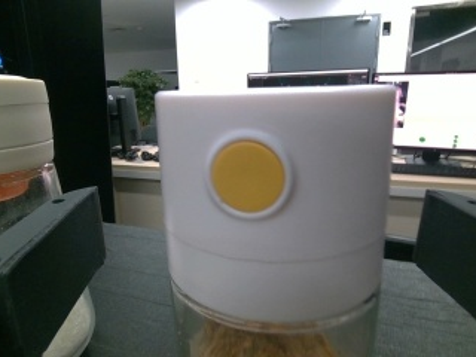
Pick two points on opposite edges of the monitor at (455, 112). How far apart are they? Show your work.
Real span ≈ 34.3 cm
Edge pixels: (454, 73), (456, 152)
Span in the image = √((456 - 454)² + (152 - 73)²) = 79 px
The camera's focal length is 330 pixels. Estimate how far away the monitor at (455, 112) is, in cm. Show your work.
Distance = focal length · real span / span in the image = 330 · 34.3 / 79 = 143.3 cm
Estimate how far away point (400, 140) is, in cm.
153.8
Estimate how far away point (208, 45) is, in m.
3.625
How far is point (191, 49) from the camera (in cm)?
374.7
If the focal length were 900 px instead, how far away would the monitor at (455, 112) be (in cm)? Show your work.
Distance = focal length · real span / span in the image = 900 · 34.3 / 79 = 390.8 cm
